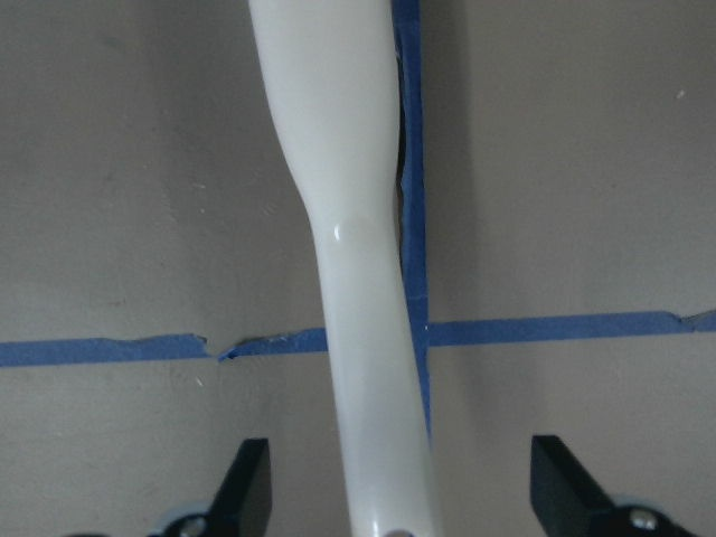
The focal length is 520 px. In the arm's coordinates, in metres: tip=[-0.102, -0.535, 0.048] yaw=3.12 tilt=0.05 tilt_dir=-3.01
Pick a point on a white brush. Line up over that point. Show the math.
White brush: pixel (327, 50)
Going straight down, the gripper lands at: (399, 459)
Gap right in the picture ≈ -0.020 m
Gap up in the picture ≈ 0.120 m
Picture right, in the arm's axes = (cos(yaw), sin(yaw)) = (cos(3.12), sin(3.12)) = (-1.000, 0.022)
Picture up, in the arm's axes = (-sin(yaw), cos(yaw)) = (-0.022, -1.000)
Move = gap right × picture right + gap up × picture up = -0.020 × (-1.000, 0.022) + 0.120 × (-0.022, -1.000) = (0.017, -0.120) m
Goal = tip + move = (-0.102, -0.535) + (0.017, -0.120) = (-0.085, -0.655) m
Length of the move = √(0.017² + (-0.120)²) = 0.121 m
Lined up before moving (within 0.02 m)? 0.121 ≥ 0.02, so no
